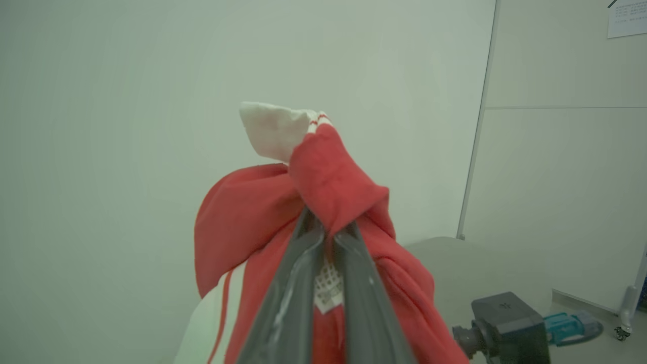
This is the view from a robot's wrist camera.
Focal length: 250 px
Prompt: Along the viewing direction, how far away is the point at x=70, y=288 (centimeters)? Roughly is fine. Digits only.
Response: 41

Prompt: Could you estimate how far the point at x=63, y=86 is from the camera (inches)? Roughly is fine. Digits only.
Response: 14

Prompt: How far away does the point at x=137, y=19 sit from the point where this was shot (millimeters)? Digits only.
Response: 411

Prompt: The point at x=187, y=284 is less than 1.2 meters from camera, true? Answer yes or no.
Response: Yes.

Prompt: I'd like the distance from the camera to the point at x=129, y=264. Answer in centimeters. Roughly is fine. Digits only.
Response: 48

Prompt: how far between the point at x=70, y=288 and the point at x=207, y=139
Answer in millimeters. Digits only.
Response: 379

